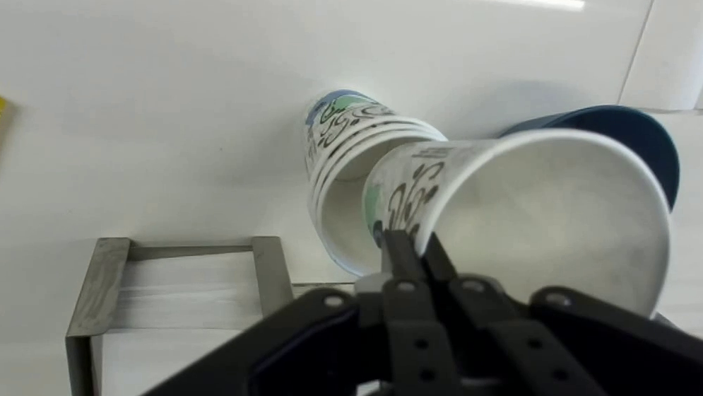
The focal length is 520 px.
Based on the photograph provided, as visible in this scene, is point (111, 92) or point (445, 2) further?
point (445, 2)

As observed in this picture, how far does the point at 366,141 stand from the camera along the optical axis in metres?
0.251

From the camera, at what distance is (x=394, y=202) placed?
197mm

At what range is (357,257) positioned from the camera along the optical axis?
10.50 inches

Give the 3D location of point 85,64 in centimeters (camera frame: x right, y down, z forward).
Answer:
(-17.0, -8.5, 32.2)

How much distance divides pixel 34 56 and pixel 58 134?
0.052m

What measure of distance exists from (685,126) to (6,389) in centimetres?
62.4

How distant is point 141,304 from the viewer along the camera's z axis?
0.341 meters

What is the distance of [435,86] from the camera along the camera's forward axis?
392 millimetres

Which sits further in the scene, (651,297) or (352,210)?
(352,210)

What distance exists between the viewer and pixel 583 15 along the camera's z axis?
395 millimetres

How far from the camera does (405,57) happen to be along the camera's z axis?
0.375 meters

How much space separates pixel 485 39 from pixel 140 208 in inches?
11.09

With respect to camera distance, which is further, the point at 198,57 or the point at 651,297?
the point at 198,57

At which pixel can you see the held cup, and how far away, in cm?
(549, 218), 20.2 cm

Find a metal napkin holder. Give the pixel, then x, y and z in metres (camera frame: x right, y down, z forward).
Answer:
[100, 282], at (-0.168, 0.056, 0.336)

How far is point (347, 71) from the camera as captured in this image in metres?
0.369

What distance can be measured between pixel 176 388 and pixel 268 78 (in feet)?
0.958

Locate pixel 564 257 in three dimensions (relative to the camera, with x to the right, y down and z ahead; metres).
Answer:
(0.080, 0.023, 0.201)
